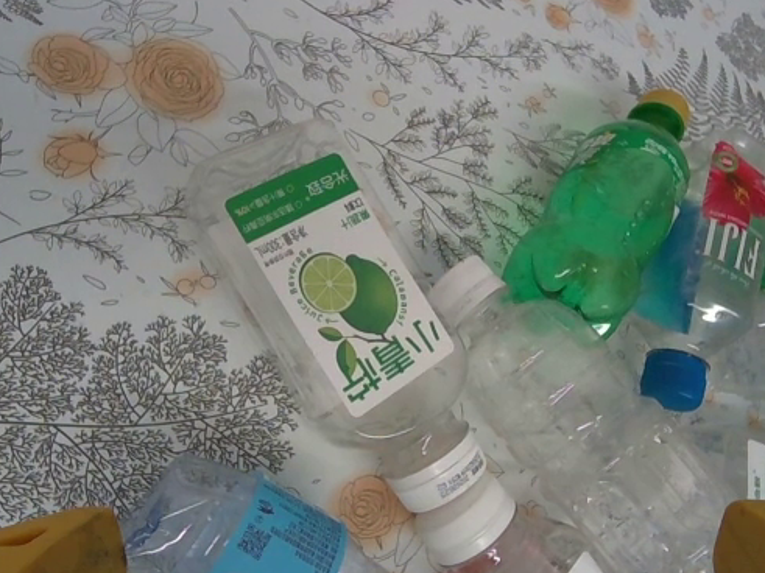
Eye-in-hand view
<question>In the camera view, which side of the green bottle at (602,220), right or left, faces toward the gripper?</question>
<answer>left</answer>
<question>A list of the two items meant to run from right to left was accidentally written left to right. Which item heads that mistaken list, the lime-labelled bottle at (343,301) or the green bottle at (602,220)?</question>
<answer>the lime-labelled bottle</answer>
